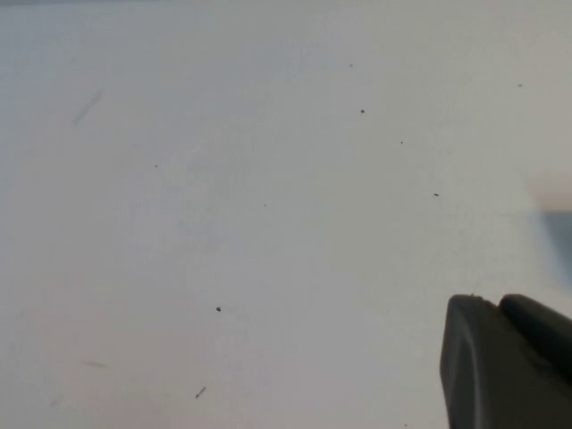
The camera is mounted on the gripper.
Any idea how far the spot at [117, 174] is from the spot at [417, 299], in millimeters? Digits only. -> 260
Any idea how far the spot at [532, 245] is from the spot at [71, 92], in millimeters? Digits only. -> 453
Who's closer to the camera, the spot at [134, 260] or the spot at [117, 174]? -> spot at [134, 260]
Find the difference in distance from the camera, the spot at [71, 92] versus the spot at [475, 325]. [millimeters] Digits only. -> 458
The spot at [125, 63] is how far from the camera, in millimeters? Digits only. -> 596
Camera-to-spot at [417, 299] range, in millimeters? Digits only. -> 320
